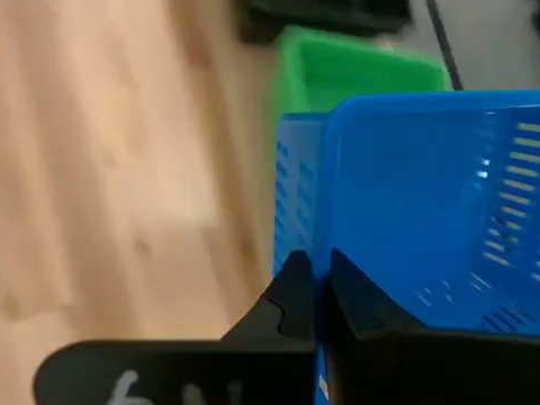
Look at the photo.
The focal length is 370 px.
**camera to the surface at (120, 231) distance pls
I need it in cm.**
Approx. 29.6 centimetres

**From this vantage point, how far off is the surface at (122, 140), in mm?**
Approx. 307 millimetres

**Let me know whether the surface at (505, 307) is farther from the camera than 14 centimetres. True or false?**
True

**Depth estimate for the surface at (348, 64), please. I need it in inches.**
Approx. 11.8 inches

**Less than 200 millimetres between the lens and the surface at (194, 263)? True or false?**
False

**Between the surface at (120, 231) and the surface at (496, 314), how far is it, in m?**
Approx. 0.262 metres

